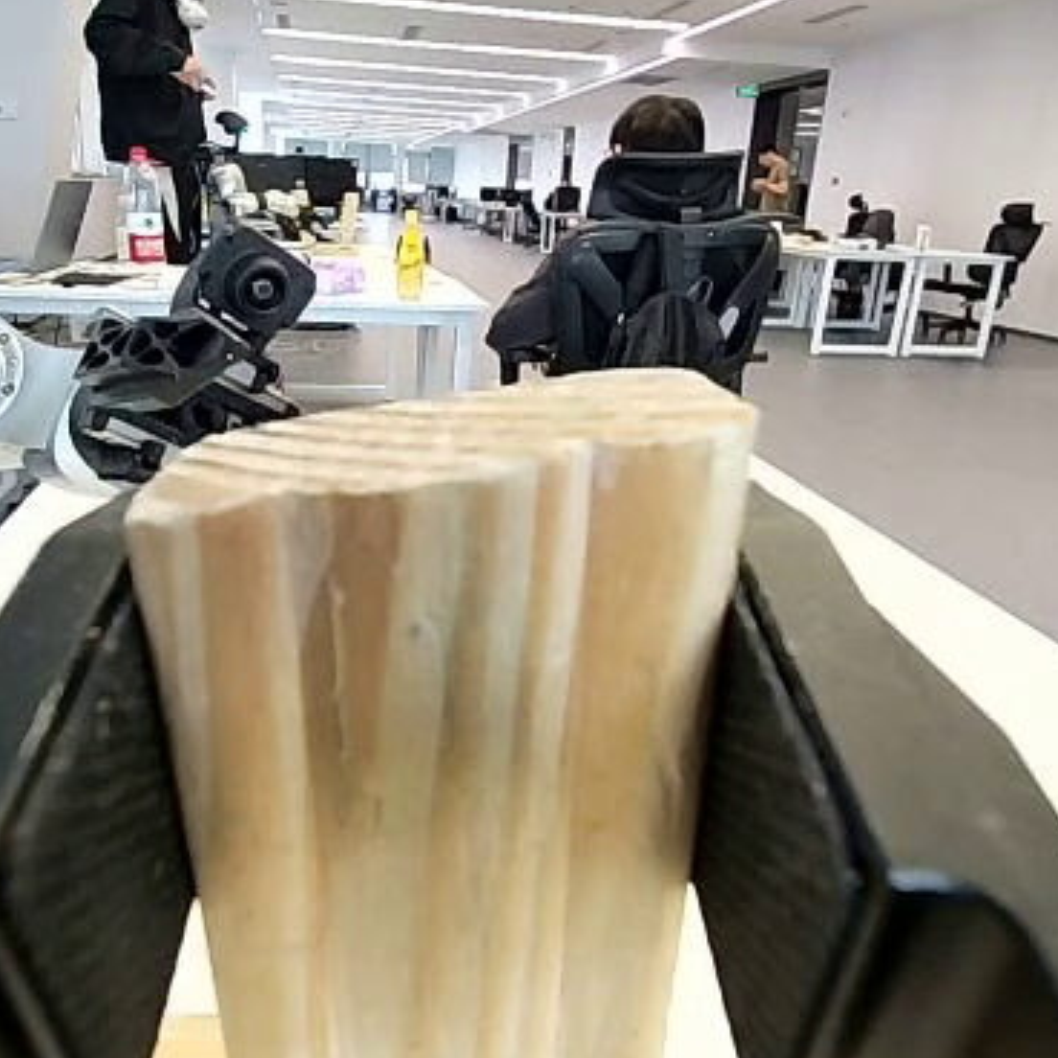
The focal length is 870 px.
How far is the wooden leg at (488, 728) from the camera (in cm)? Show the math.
Physical span ≈ 4.1 cm
Opposite edges: (171, 728), (697, 728)
Span in pixels = 697 − 171 = 526 px
Distance from the camera = focal length × physical span / span in pixels = 870 × 4.1 / 526 = 6.8 cm
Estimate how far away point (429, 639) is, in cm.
6.3
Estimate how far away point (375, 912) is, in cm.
7.1
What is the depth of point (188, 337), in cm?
39.2
